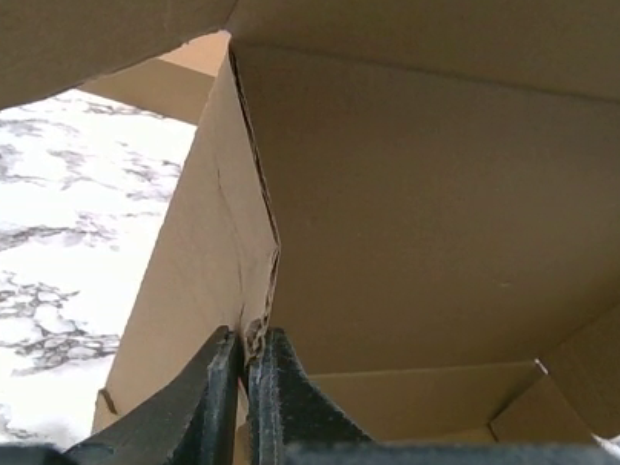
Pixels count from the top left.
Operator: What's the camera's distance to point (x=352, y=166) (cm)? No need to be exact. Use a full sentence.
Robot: Point (x=352, y=166) has a depth from the camera of 17 cm.
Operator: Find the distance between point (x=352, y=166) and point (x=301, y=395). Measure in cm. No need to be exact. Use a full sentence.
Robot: A straight line from point (x=352, y=166) to point (x=301, y=395) would be 8 cm long.
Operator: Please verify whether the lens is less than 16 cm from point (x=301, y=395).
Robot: Yes.
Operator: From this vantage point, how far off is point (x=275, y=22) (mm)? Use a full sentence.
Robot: From the lens, point (x=275, y=22) is about 121 mm away.
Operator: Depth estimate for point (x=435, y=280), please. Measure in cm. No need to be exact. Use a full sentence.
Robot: From the lens, point (x=435, y=280) is about 24 cm away.
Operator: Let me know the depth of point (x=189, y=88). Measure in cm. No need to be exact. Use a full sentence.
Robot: Point (x=189, y=88) has a depth from the camera of 51 cm.
